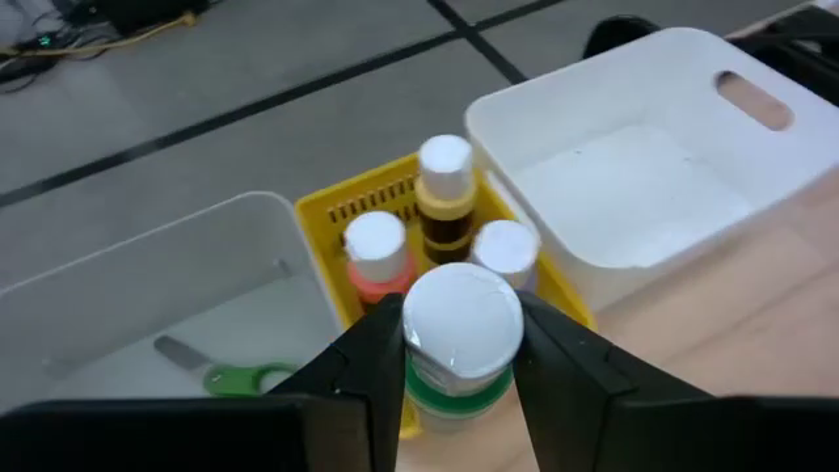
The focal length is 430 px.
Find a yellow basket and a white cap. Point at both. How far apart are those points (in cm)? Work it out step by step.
Yellow basket: pixel (380, 189), depth ~ 28.0 cm
White cap: pixel (374, 234), depth ~ 18.9 cm
Gap in the image plane ~ 3.1 cm
Depth gap = 28.0 - 18.9 = 9.1 cm
Total distance = sqrt(gap in the image plane**2 + depth gap**2) = sqrt(3.1**2 + 9.1**2) = 9.6 cm
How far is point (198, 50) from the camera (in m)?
2.053
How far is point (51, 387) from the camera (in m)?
0.253
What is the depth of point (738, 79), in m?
0.297
